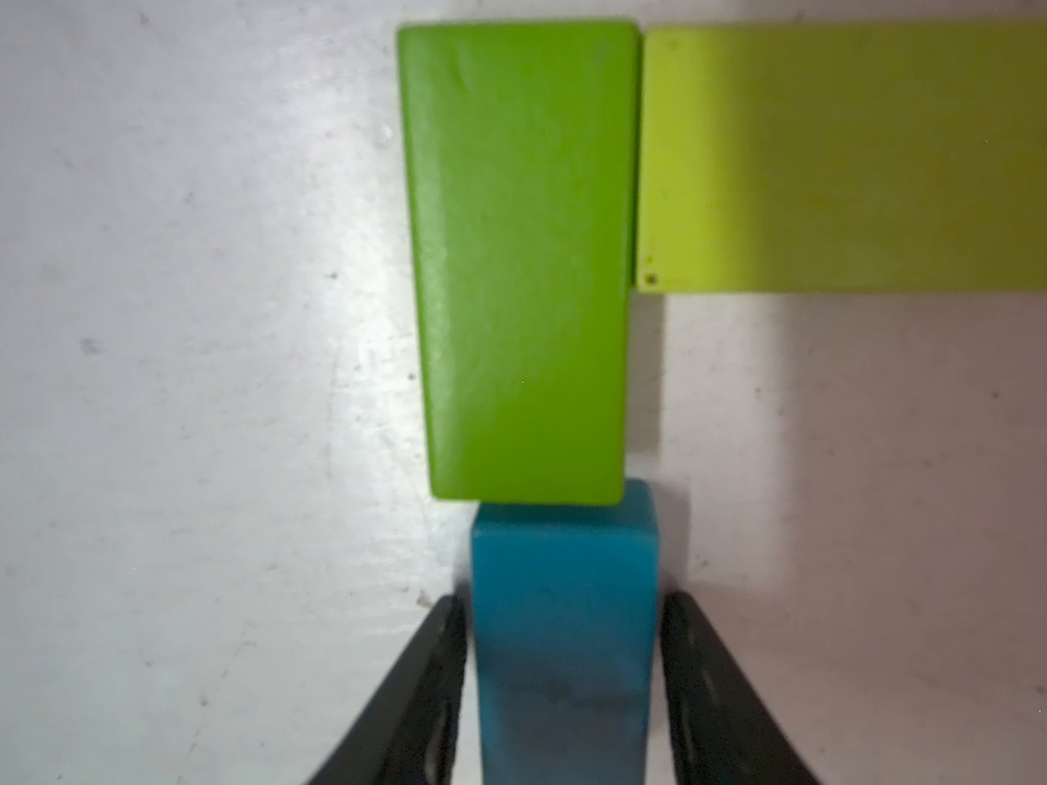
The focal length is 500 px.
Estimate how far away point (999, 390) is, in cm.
8.3
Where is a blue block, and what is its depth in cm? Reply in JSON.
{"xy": [563, 548], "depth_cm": 7.7}
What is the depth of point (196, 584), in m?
0.099
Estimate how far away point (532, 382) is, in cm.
7.3
